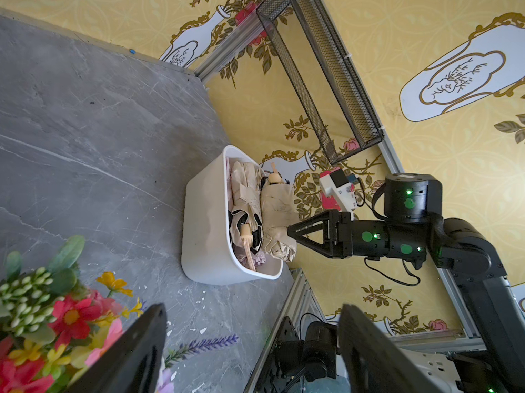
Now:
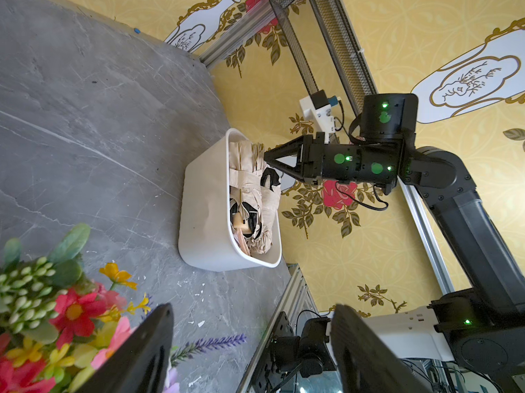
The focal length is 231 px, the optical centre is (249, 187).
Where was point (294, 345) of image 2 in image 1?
[298, 349]
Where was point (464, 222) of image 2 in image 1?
moved
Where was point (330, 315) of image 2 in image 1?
[336, 319]
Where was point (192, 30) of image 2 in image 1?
[185, 47]
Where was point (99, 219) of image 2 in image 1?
[99, 233]
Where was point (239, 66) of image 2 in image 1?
[233, 77]
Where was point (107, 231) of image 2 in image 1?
[107, 244]
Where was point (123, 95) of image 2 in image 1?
[120, 113]
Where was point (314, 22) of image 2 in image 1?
[302, 31]
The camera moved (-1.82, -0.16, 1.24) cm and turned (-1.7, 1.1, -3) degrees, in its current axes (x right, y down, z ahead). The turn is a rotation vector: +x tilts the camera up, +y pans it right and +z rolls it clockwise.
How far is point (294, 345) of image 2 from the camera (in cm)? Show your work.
Same point in image 1: (298, 349)
Lens distortion: small, but non-square pixels can throw off triangulation
Estimated depth ≈ 50.3 cm
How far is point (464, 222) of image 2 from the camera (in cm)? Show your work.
Same point in image 1: it moved, so can't triangulate
Estimated depth ≈ 30.7 cm
